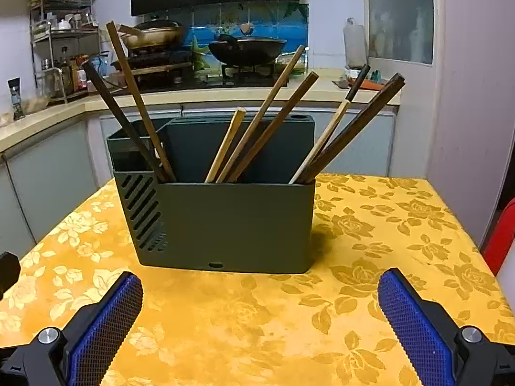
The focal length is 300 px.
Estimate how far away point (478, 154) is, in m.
0.665
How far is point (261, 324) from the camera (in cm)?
26.2
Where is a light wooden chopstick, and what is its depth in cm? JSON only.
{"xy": [110, 26], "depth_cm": 18.4}
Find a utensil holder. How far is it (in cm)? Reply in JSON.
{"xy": [251, 225], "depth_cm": 29.6}
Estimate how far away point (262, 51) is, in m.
1.049
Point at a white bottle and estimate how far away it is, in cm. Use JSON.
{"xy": [354, 33], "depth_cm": 117.5}
